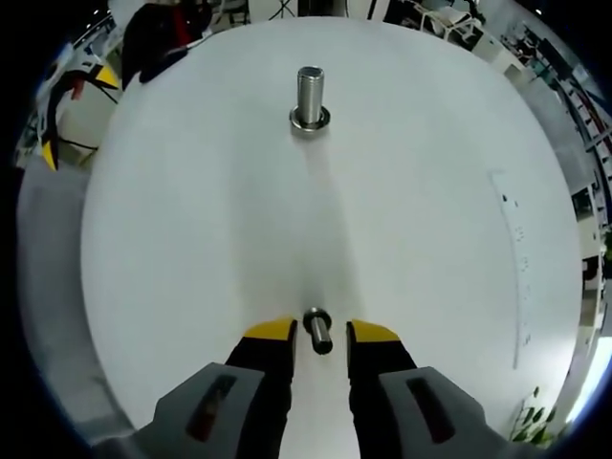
Looking through the camera, the large upright bolt at pixel (308,98) is about 127 mm away.
The camera sees the surface at (187,229) at a depth of 151 mm.
The estimated depth of the surface at (454,282) from the camera is 152 mm.
The range from the camera to the surface at (183,296) is 140 mm.
